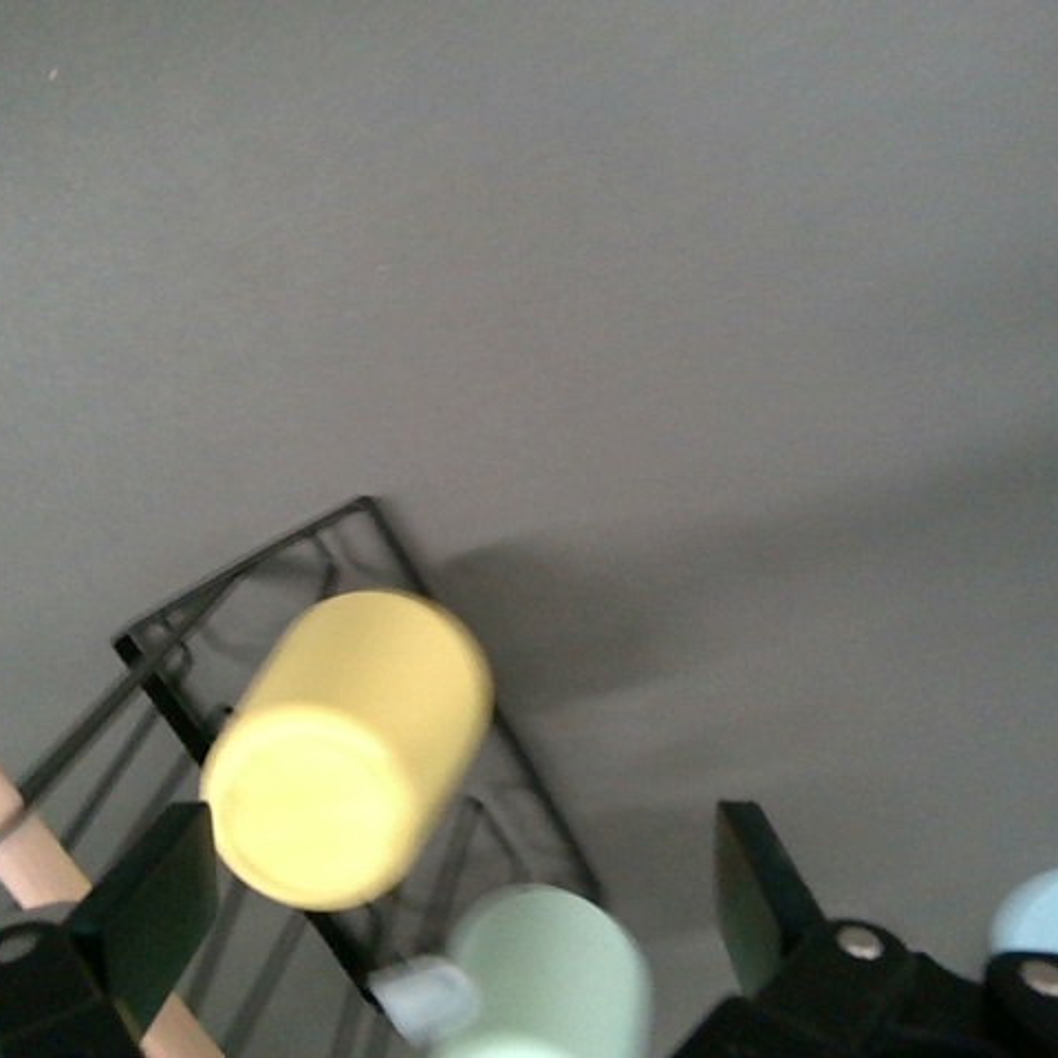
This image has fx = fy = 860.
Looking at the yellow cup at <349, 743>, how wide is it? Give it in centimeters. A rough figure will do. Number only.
7

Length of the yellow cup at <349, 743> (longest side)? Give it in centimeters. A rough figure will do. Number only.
11

